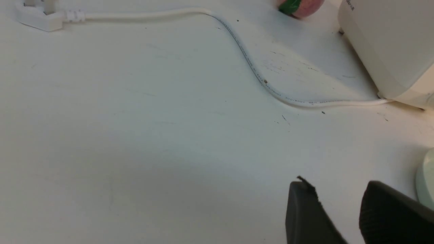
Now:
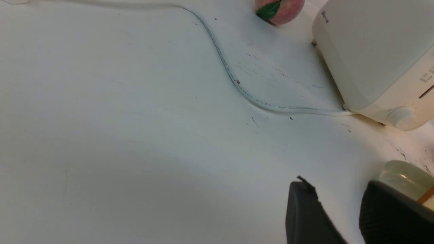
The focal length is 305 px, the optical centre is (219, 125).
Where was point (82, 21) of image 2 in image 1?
[112, 40]
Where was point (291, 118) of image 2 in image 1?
[323, 112]
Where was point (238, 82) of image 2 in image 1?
[265, 81]
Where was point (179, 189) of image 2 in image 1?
[216, 193]
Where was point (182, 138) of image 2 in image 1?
[215, 143]
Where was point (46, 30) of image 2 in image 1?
[81, 53]
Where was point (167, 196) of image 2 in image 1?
[206, 200]
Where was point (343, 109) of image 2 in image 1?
[378, 97]
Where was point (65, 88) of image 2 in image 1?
[103, 105]
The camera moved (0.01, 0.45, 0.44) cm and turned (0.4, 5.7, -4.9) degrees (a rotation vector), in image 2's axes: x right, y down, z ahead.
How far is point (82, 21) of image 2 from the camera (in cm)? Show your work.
Match in image 1: (112, 40)
Lens distortion: small
With the camera's turn undone = (112, 40) rotated by (-0.4, -5.7, 4.9) degrees = (85, 28)
Shift in y = 28 - 21 = 7 px, too small to triangulate
Depth ≈ 26.4 cm
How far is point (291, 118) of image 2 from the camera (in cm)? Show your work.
Match in image 1: (323, 112)
Lens distortion: small
With the camera's turn undone = (323, 112) rotated by (-0.4, -5.7, 4.9) degrees = (291, 122)
Shift in y = 122 - 118 = 4 px, too small to triangulate
Depth ≈ 35.4 cm
